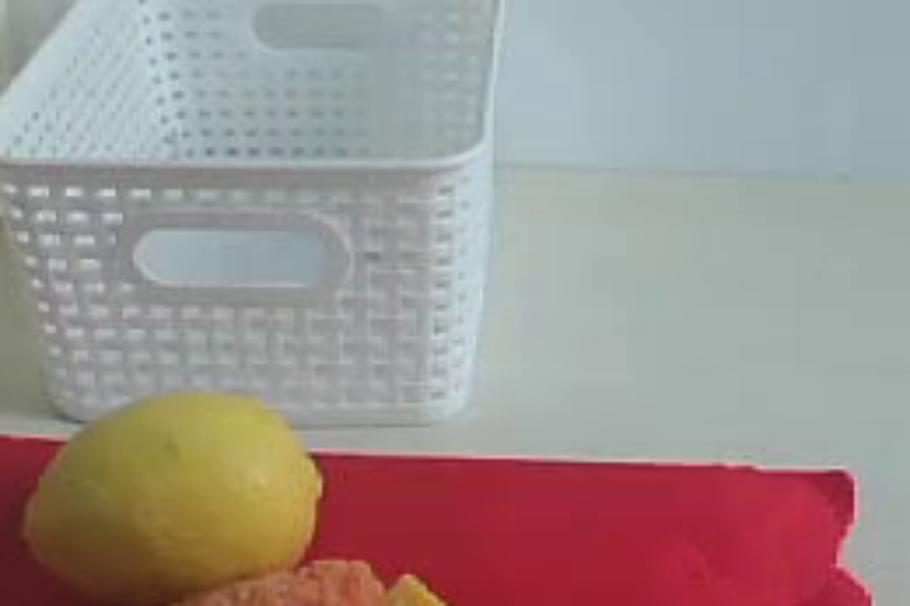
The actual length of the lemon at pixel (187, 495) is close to 7.2 centimetres.
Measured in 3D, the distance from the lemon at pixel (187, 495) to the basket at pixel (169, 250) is 11.2 centimetres.
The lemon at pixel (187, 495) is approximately 5.0 centimetres in width.
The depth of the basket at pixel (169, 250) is 49.5 centimetres.
